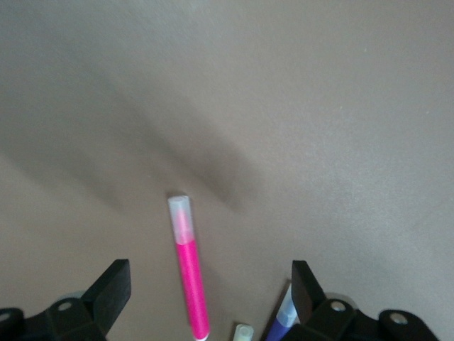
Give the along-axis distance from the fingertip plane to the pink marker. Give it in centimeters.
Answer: I'd say 6.0cm.
